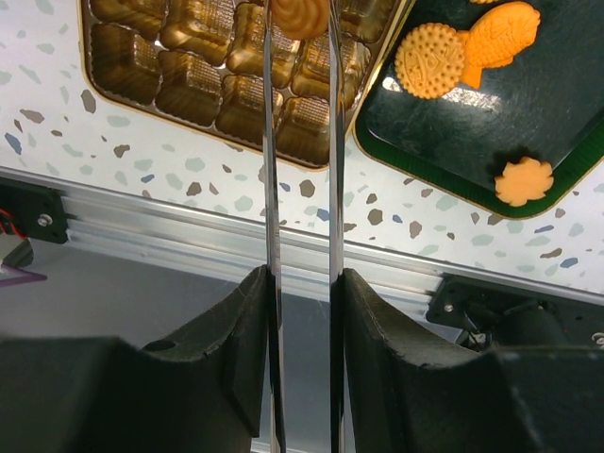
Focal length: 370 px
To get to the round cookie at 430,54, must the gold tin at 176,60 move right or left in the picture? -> right
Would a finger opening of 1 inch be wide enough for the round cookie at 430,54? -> no
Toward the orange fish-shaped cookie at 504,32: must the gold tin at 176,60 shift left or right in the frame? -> right
